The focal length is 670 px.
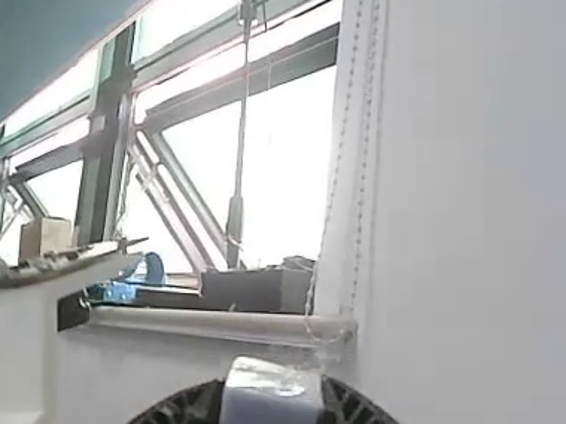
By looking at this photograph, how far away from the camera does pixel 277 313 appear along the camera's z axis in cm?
69.5

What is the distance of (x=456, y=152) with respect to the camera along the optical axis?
21.94 inches

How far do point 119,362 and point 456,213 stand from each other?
569 millimetres

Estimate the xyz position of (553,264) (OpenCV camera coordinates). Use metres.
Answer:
(0.191, 0.037, 0.469)

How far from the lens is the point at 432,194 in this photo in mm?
565

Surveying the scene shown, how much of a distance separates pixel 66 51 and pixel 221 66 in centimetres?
39.6

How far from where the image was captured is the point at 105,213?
1.39 m

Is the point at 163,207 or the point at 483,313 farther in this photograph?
the point at 163,207

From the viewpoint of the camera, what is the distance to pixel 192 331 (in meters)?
0.76

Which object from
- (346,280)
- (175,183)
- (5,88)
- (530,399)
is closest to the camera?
(530,399)

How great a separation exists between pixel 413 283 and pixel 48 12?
3.950ft

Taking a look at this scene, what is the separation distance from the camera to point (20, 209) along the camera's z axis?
189.1cm

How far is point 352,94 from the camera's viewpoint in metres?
0.67

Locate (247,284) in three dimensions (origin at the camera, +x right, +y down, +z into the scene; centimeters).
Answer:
(-3.9, 8.2, 74.7)

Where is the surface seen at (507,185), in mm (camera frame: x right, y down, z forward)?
(172, -21, 512)

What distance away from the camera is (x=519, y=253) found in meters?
0.49

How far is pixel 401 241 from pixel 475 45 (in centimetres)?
17.5

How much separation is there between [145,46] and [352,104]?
2.641 ft

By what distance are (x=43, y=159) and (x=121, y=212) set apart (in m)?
0.53

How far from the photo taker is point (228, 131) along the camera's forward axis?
3.647 ft

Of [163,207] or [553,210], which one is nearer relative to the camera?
[553,210]

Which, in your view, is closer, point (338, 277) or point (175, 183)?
point (338, 277)

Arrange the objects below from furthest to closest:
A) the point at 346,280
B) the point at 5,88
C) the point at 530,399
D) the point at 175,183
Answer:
the point at 5,88, the point at 175,183, the point at 346,280, the point at 530,399
